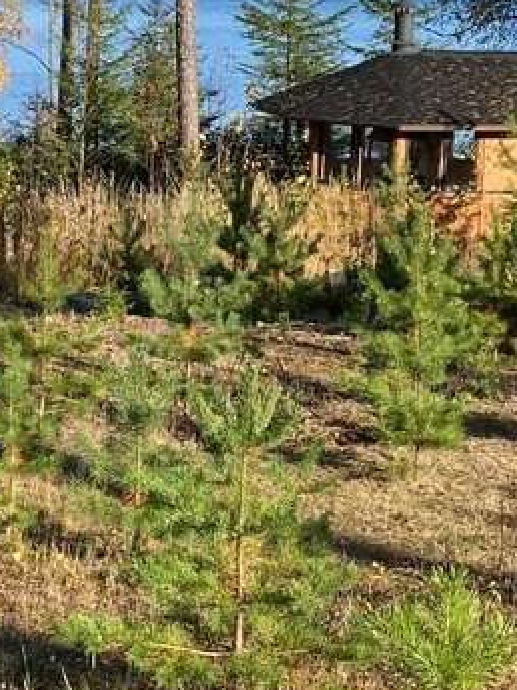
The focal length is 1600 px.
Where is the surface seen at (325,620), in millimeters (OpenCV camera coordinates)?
(268, 1104, 6666)

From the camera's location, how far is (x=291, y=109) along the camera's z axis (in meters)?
21.1

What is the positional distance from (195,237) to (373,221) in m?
5.72

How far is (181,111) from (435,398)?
927 centimetres

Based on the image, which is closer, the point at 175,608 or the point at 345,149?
the point at 175,608

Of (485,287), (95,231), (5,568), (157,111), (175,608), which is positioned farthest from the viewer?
(157,111)

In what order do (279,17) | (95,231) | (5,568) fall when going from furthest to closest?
1. (279,17)
2. (95,231)
3. (5,568)

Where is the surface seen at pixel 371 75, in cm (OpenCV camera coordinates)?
(149, -352, 2081)

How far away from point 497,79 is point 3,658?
15535mm

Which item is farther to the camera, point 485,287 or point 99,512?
point 485,287

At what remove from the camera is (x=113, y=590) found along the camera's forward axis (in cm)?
714

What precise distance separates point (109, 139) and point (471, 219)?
18.3ft

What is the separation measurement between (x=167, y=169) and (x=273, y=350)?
5151 mm

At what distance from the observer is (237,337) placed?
415 inches

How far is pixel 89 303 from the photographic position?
44.0 ft

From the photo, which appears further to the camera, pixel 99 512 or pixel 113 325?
pixel 113 325

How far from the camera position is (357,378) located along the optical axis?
939 centimetres

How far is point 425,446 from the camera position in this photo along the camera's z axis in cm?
959

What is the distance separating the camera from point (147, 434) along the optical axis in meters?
7.53

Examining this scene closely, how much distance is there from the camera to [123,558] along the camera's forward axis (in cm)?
761

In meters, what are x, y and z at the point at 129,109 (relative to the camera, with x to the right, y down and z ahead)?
(-1.65, -2.99, 20.26)

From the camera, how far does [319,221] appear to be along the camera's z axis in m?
15.3

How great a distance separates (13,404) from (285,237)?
15.8 ft
